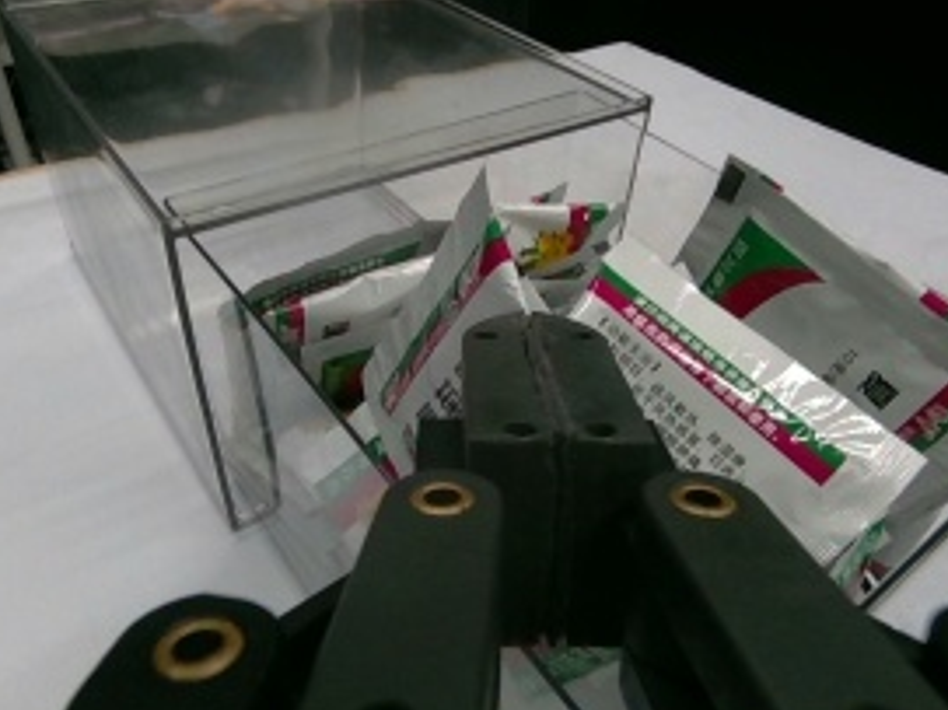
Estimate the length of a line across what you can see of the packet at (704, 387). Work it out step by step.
Physical span ≈ 6.6 cm
Opposite edges: (584, 297), (875, 516)
Apparent span = √((875 - 584)² + (516 - 297)²) = 364 px
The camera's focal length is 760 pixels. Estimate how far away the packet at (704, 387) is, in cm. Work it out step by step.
Depth = focal length · physical span / apparent span = 760 · 6.6 / 364 = 13.8 cm
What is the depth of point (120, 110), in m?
0.32
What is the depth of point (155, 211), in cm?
17.0
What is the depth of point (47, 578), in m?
0.22
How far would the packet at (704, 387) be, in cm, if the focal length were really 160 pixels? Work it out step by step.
Depth = focal length · physical span / apparent span = 160 · 6.6 / 364 = 2.9 cm
